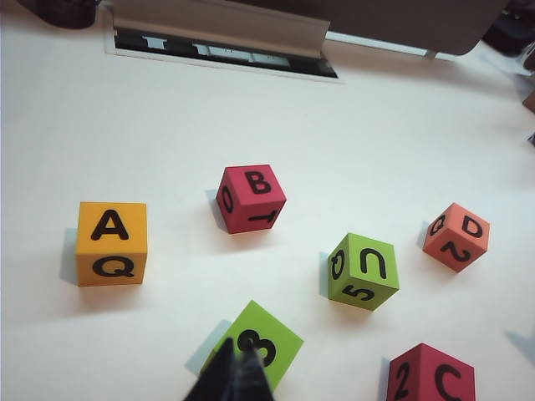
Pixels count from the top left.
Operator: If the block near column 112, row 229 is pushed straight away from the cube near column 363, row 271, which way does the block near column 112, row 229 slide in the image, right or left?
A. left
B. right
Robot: A.
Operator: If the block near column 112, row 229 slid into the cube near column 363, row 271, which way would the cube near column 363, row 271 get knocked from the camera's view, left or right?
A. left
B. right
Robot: B.
